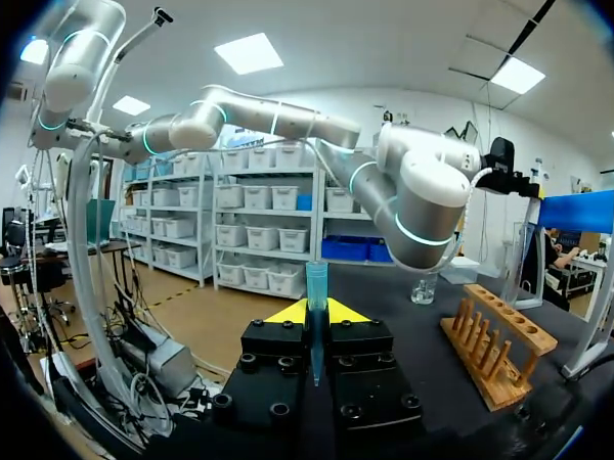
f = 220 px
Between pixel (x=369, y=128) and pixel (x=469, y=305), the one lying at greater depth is pixel (x=369, y=128).
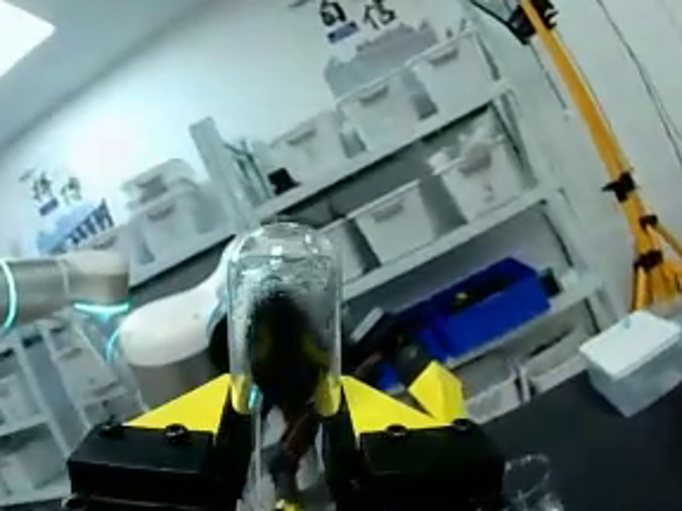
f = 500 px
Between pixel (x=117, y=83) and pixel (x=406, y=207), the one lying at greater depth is pixel (x=117, y=83).
